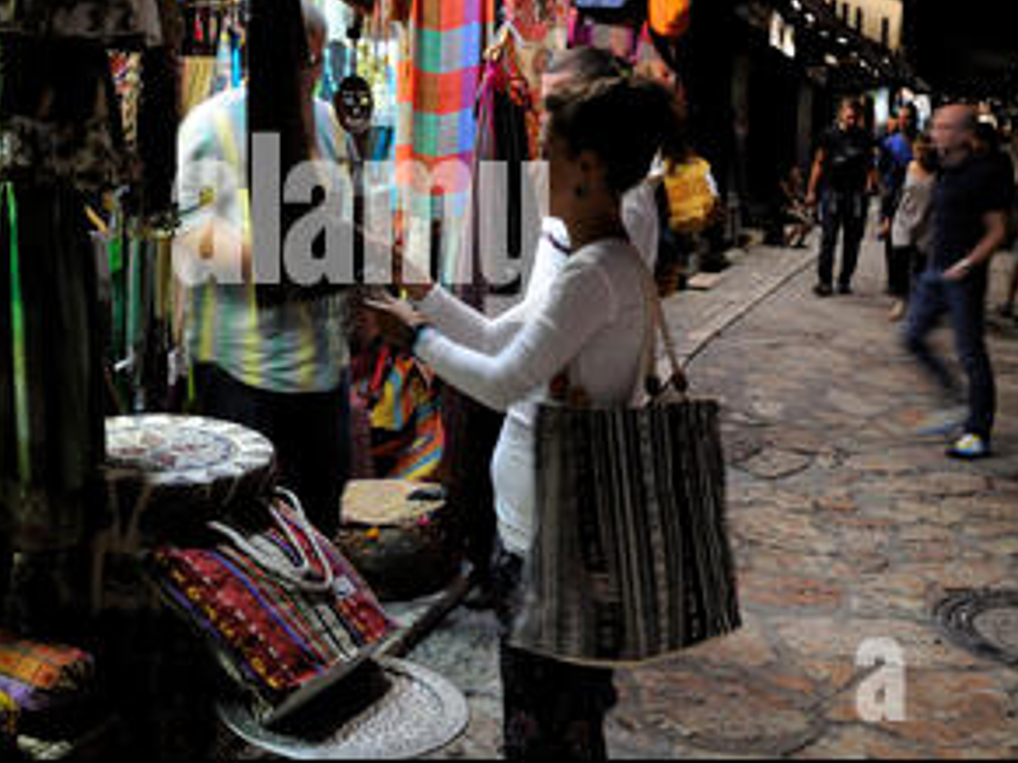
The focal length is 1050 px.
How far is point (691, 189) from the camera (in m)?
5.29
